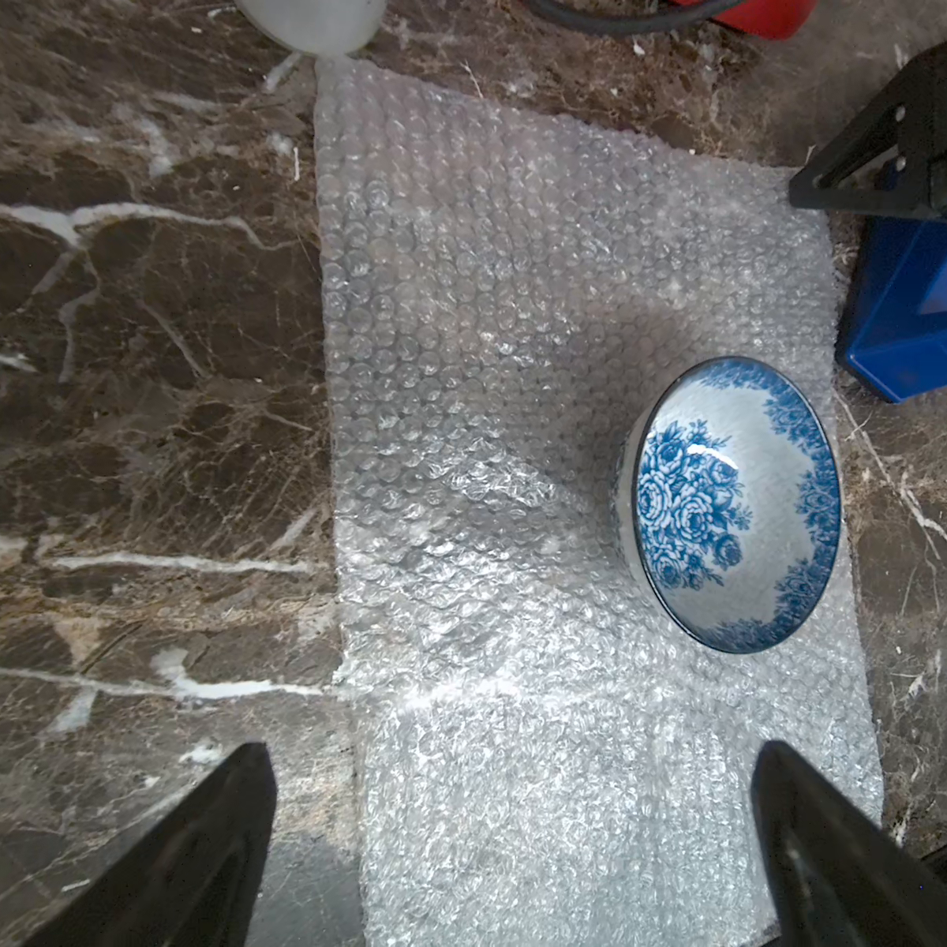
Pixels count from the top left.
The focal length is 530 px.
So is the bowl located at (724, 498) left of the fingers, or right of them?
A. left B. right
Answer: B
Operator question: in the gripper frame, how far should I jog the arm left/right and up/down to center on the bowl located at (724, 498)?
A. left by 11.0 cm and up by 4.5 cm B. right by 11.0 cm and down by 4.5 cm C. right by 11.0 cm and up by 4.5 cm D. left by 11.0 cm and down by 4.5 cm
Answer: B
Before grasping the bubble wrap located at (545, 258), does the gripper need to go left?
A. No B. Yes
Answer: A
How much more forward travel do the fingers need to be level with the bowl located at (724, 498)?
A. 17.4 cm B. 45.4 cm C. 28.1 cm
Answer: A
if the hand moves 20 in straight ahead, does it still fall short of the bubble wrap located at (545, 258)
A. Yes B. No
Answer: B
